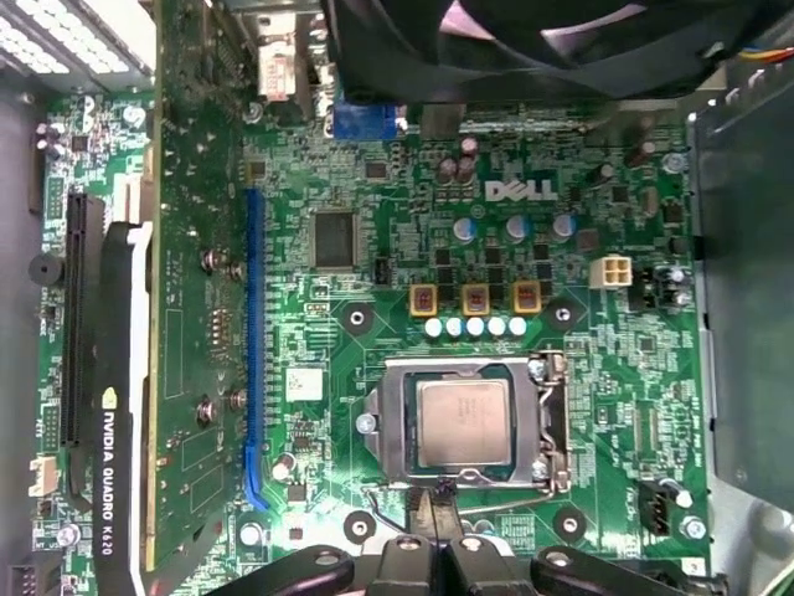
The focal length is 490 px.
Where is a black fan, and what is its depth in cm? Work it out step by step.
Location: (401, 50)
Edge pixels: (333, 52), (733, 52)
Size in the image = 733 − 333 = 400 px
Actual size ≈ 9.3 cm
Distance from the camera = focal length × actual size ÷ size in the image = 490 × 9.3 ÷ 400 = 11.4 cm
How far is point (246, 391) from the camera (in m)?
0.167
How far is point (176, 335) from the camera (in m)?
0.117
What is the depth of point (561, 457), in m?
0.175
